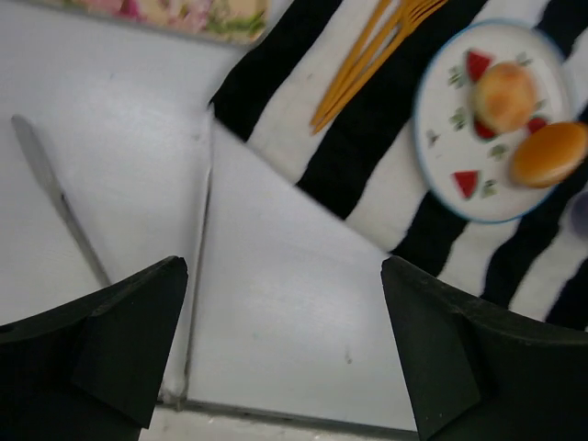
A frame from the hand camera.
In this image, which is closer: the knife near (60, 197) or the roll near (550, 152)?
The nearer one is the knife.
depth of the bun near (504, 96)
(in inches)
13.4 in from the camera.
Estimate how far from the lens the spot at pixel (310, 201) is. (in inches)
About 13.8 in.
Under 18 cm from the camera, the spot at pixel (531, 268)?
No.
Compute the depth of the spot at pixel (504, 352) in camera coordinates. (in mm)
Close to 64 mm.
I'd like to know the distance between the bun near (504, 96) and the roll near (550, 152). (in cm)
They're about 7.6 cm apart.
